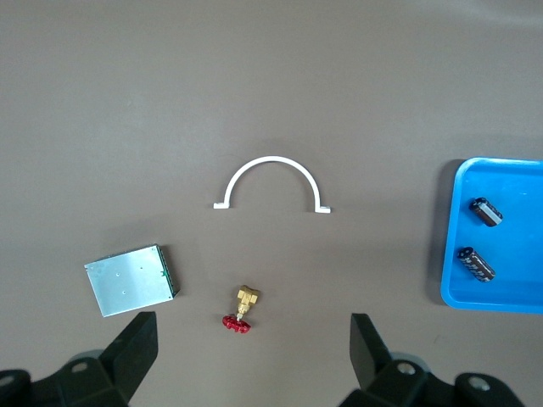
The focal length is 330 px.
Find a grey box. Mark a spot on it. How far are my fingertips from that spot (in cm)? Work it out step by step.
Where the fingertips would meet: pixel (253, 331), depth ≈ 16.4 cm
Grey box: pixel (131, 280), depth ≈ 55.9 cm
Forward = object depth - fingertip depth = 55.9 - 16.4 = 39.5 cm
Right of the fingertips ≈ -23.4 cm
Down from the fingertips ≈ 6.3 cm
Straight-line distance = √(forward² + right² + down²) = √(39.5² + (-23.4)² + 6.3²) = 46.3 cm
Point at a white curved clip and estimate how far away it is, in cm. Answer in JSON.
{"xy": [272, 158], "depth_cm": 55.0}
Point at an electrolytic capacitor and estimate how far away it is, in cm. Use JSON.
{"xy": [468, 256], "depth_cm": 55.8}
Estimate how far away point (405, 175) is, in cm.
57.2
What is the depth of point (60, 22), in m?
0.543
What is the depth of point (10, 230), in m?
0.583
